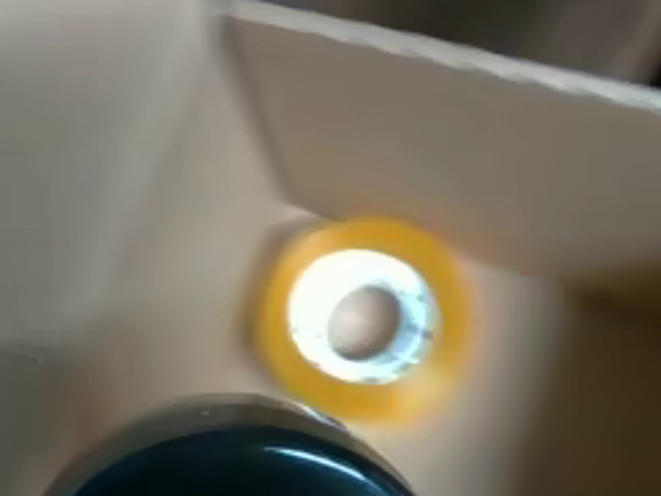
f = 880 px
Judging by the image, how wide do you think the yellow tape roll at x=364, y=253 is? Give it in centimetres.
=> 5.8 centimetres
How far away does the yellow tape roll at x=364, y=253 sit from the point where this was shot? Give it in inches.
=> 9.8 inches
